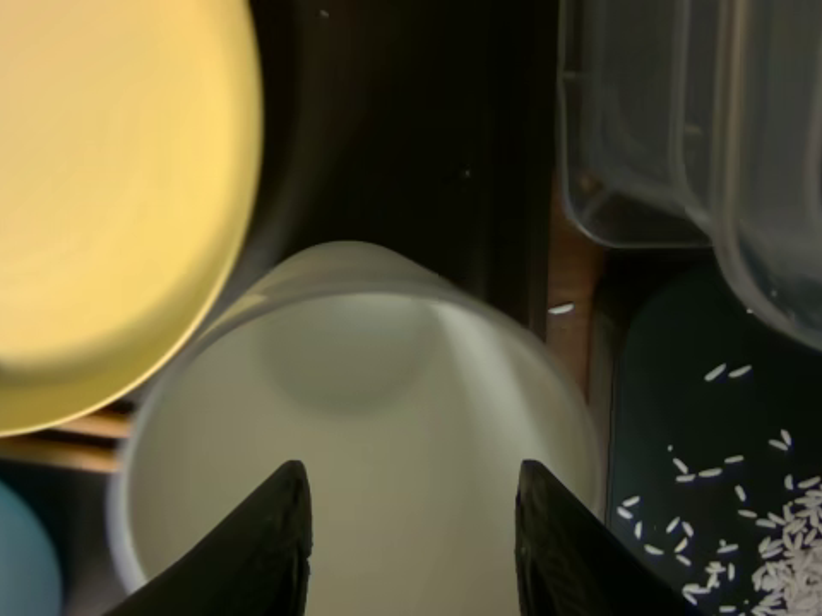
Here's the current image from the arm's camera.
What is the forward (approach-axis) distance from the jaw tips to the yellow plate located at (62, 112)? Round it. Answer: Approx. 0.09 m.
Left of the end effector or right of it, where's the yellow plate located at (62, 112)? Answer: Going by the photo, left.
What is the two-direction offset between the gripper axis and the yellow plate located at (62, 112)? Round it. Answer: You'd move 0.09 m to the left and 0.06 m up.
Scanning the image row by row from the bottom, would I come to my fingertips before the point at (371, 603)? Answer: No.
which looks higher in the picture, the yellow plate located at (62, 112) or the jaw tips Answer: The yellow plate located at (62, 112) is higher in the picture.
